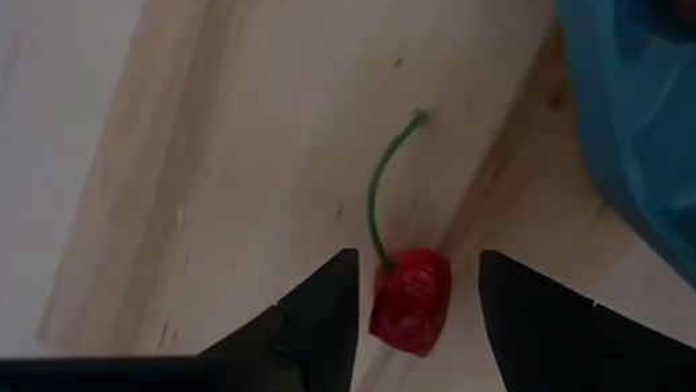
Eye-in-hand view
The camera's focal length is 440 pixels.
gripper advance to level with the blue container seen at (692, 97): 0.2in.
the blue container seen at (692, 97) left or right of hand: Right.
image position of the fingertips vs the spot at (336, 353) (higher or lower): Higher.
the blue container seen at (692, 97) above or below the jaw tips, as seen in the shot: Above.
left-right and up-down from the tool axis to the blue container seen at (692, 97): Right by 2.5in; up by 1.7in.
